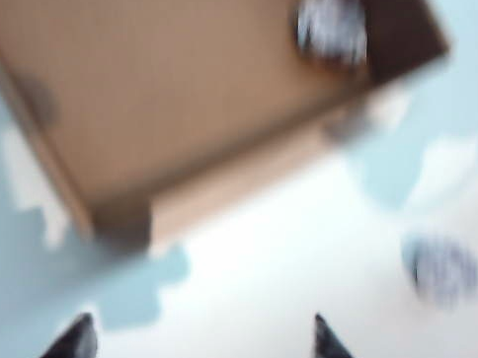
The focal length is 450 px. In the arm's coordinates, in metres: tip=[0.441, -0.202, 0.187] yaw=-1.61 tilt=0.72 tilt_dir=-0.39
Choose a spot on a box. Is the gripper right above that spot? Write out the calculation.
Box: at (142, 58)
Where the gripper would land: (143, 267)
Gap right in the picture ≈ -0.008 m
Gap up in the picture ≈ 0.111 m
Picture right, in the arm's axes = (cos(yaw), sin(yaw)) = (cos(-1.61), sin(-1.61)) = (-0.039, -0.999)
Picture up, in the arm's axes = (-sin(yaw), cos(yaw)) = (0.999, -0.039)
Move = gap right × picture right + gap up × picture up = -0.008 × (-0.039, -0.999) + 0.111 × (0.999, -0.039) = (0.111, 0.004) m
New position = tip + move = (0.441, -0.202) + (0.111, 0.004) = (0.552, -0.198) m
Distance to move = √(0.111² + 0.004²) = 0.111 m
Lined up (within 0.02 m)? 0.111 ≥ 0.02, so no
